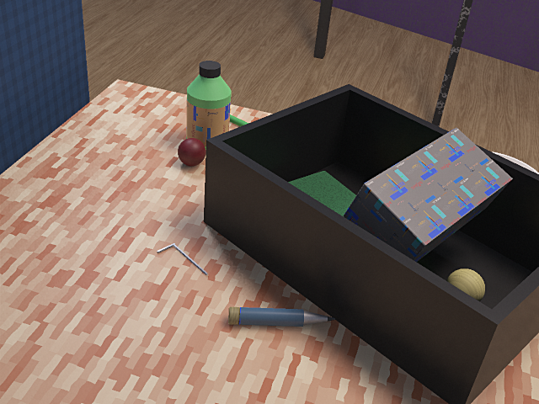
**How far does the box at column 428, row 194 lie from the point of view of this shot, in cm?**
approximately 68.9 cm

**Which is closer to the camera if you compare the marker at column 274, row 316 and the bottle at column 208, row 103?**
the marker

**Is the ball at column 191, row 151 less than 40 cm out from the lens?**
nope

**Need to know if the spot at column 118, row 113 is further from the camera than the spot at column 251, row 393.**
yep

